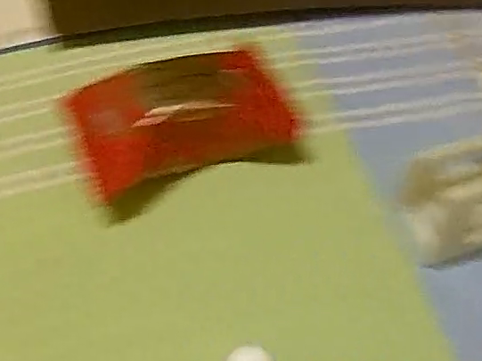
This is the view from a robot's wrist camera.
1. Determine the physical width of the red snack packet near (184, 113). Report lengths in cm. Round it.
Around 4 centimeters, I'd say.
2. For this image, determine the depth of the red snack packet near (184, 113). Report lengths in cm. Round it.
Roughly 20 centimeters from the viewpoint.
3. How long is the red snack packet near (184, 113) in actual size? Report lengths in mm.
About 67 millimeters, I think.
